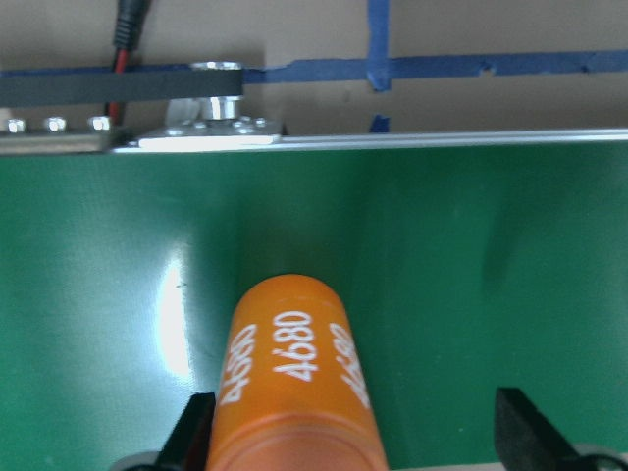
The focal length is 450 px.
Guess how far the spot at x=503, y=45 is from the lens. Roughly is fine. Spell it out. twenty-two centimetres
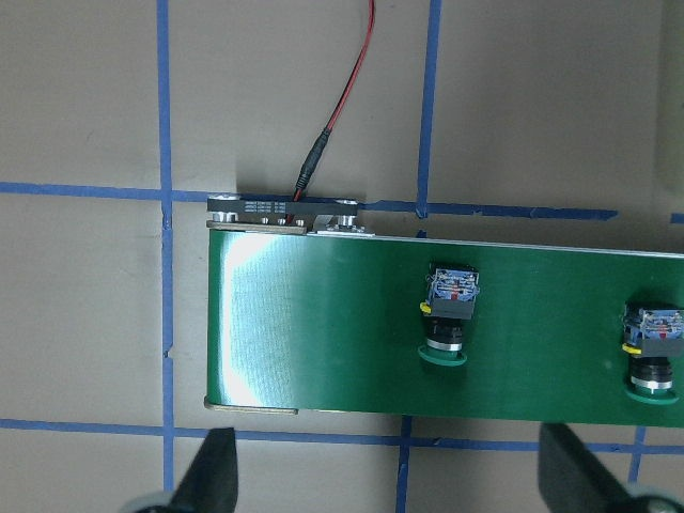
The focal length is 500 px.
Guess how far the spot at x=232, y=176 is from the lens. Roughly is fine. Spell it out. forty-six centimetres
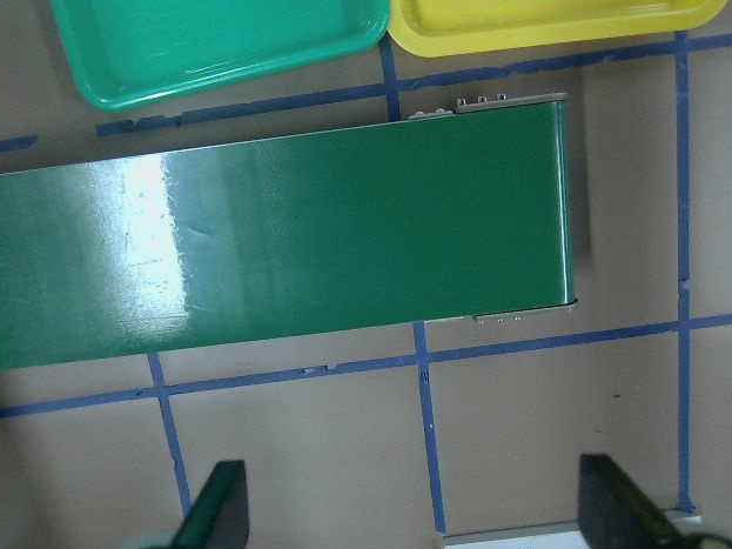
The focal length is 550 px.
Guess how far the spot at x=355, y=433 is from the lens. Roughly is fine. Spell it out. fifty-two centimetres
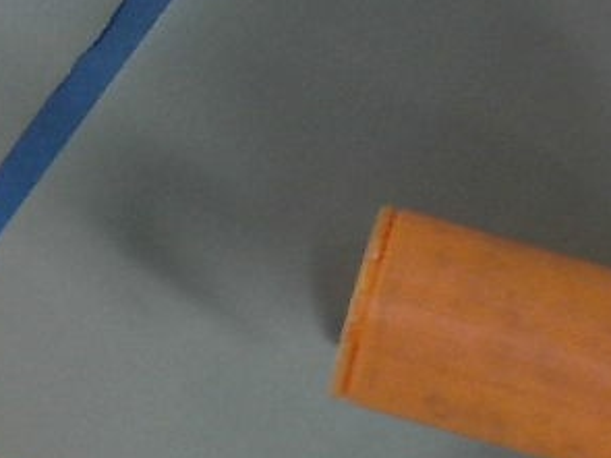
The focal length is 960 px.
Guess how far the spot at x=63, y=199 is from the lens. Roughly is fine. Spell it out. twenty-five centimetres
